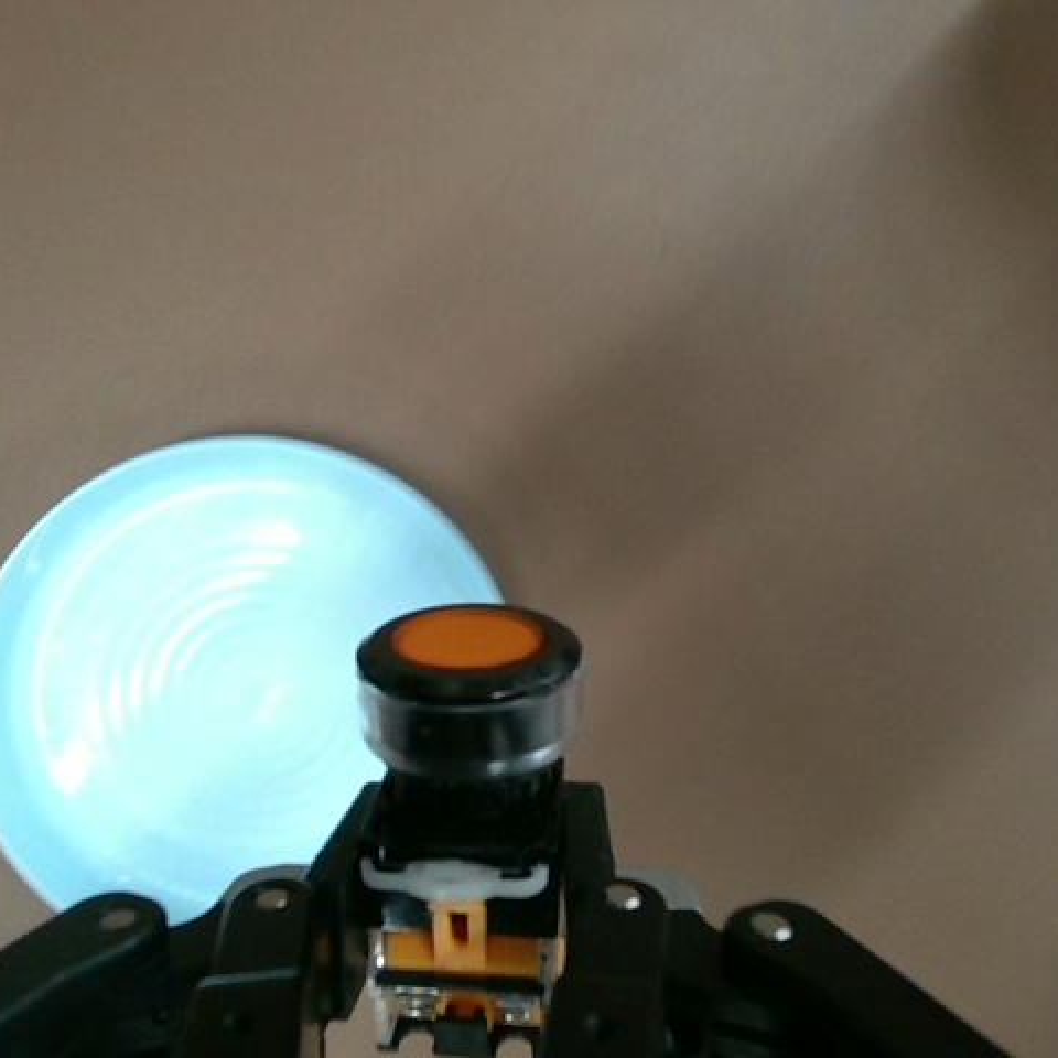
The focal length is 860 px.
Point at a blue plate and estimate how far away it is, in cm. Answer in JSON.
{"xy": [162, 717], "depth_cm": 29.8}
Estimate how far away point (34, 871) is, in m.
0.285
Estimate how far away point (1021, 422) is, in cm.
34.6
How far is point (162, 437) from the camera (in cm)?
29.8
